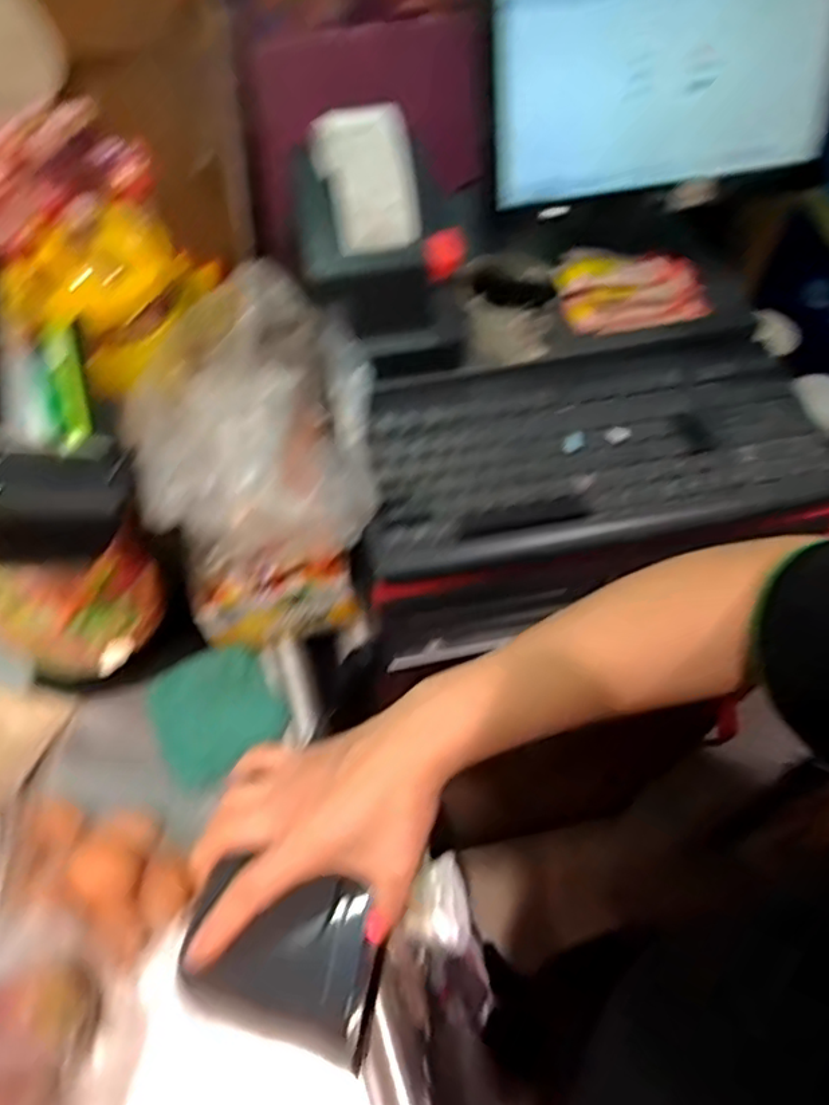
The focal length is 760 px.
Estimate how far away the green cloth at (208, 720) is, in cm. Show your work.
Opposite edges: (163, 759), (279, 691)
True span ≈ 11.0 cm
Apparent span = √((279 − 163)² + (759 − 691)²) = 134 px
Depth = focal length × true span ÷ apparent span = 760 × 11.0 ÷ 134 = 62.4 cm
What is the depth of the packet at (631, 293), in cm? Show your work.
Opposite edges: (556, 295), (705, 295)
True span ≈ 13.6 cm
Apparent span = 705 − 556 = 149 px
Depth = focal length × true span ÷ apparent span = 760 × 13.6 ÷ 149 = 69.4 cm
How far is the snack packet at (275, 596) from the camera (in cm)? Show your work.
Opposite edges: (195, 621), (354, 586)
True span ≈ 13.8 cm
Apparent span = √((354 − 195)² + (621 − 586)²) = 163 px
Depth = focal length × true span ÷ apparent span = 760 × 13.8 ÷ 163 = 64.3 cm
